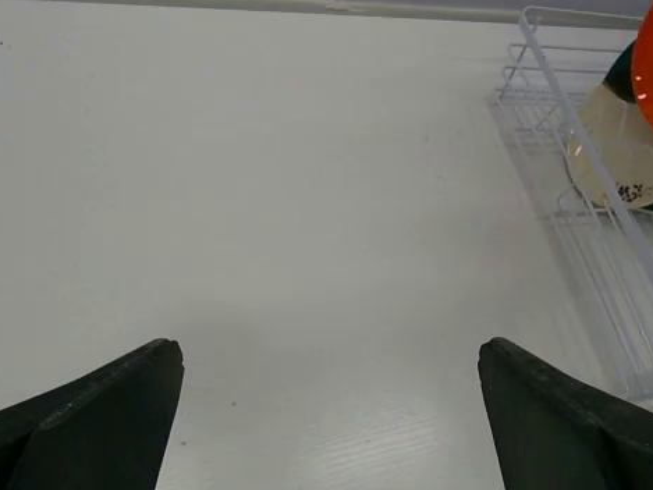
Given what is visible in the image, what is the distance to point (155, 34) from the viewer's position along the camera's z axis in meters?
0.572

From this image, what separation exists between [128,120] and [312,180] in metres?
0.173

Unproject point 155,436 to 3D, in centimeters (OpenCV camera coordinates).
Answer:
(-4.1, 4.6, 13.0)

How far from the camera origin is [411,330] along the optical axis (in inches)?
18.07

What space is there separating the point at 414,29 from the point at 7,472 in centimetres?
68.9

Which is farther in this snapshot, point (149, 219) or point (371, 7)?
point (371, 7)

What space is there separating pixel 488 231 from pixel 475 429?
0.661ft

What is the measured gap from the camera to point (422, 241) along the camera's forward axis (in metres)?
0.512

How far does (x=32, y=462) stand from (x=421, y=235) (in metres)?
0.456

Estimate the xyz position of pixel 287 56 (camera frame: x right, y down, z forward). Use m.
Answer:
(-0.041, -0.201, 0.602)

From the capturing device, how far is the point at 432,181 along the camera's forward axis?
0.555 m

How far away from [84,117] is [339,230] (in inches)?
9.66

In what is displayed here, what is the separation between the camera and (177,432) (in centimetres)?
37.5

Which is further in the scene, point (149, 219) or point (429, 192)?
point (429, 192)

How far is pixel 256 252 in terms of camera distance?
465mm

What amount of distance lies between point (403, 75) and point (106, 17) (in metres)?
0.315

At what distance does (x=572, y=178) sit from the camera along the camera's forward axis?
60.7cm

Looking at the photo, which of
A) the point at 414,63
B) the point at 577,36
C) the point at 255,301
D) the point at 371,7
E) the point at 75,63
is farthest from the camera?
the point at 577,36

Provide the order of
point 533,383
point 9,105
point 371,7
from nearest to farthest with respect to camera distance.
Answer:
point 533,383, point 9,105, point 371,7

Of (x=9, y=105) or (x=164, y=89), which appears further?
(x=164, y=89)

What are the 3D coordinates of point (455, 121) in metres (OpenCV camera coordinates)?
(0.145, -0.136, 0.611)

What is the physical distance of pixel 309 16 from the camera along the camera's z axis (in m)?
0.646

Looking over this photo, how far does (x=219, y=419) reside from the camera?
385 millimetres
